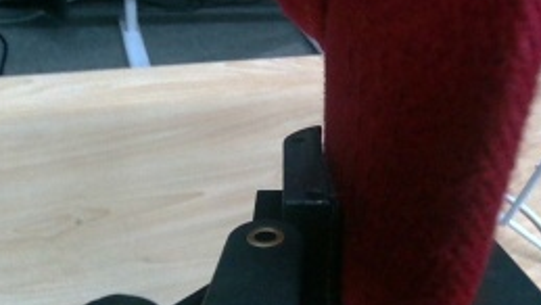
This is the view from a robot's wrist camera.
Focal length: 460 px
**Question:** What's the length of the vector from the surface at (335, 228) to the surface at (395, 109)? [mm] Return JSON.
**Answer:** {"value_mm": 28}

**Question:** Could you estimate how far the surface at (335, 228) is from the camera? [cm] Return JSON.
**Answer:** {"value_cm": 8.0}

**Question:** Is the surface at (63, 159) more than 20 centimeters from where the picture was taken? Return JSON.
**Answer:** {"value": true}

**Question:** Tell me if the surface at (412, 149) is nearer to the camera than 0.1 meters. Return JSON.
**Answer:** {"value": true}

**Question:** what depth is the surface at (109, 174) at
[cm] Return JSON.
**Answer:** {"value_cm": 36.6}

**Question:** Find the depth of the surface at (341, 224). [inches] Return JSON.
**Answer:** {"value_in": 3.2}

